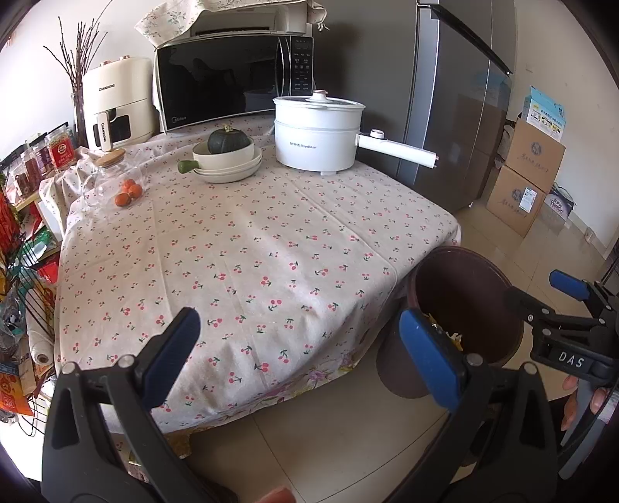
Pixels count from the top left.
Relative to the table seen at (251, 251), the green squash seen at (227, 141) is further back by 127 millimeters.
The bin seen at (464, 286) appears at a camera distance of 430 millimeters.
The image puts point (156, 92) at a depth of 478 millimeters.
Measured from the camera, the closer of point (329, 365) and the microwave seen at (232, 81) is point (329, 365).
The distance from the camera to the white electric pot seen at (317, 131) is 492 millimeters.
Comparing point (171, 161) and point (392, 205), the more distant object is point (171, 161).
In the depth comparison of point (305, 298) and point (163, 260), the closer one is point (305, 298).
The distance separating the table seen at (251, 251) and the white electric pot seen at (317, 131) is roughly 315 millimeters.
